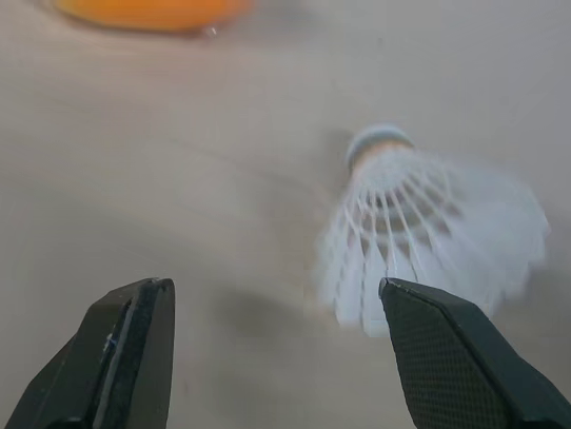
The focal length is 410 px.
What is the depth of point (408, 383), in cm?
8.7
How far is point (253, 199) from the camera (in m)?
0.152
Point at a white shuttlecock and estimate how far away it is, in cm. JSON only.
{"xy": [421, 218], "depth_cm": 15.8}
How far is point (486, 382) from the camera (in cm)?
6.1
